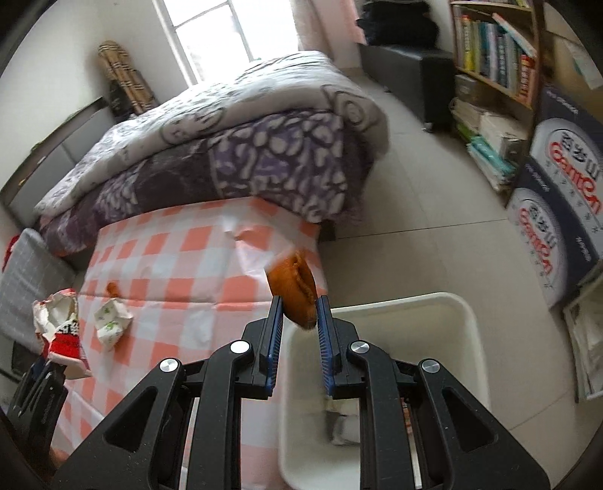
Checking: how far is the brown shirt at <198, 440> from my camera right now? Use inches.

I can't spot any brown shirt.

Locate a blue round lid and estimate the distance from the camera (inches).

I don't see any blue round lid in this image.

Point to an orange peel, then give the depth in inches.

<294, 290>, 4.6 inches

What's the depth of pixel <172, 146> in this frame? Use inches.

That's 19.8 inches.

